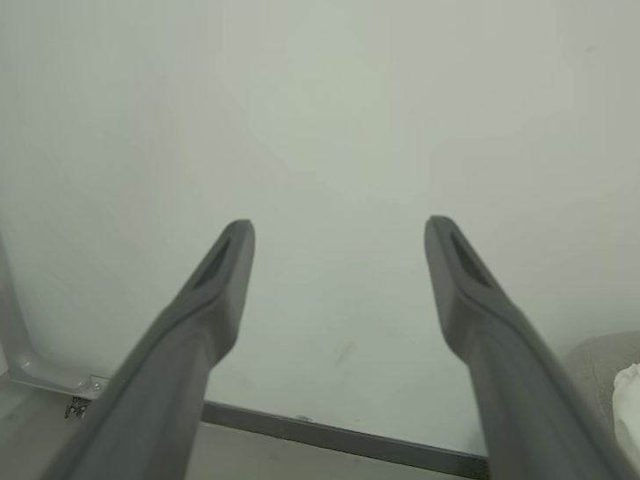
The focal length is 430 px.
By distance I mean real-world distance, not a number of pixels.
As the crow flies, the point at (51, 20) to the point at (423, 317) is 24 inches.
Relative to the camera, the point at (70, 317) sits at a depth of 30 inches.
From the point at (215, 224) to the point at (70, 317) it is 15 inches.
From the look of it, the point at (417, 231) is 21 inches from the camera.
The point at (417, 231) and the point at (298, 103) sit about 8 inches from each other.
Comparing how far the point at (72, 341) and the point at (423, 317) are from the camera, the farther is the point at (72, 341).
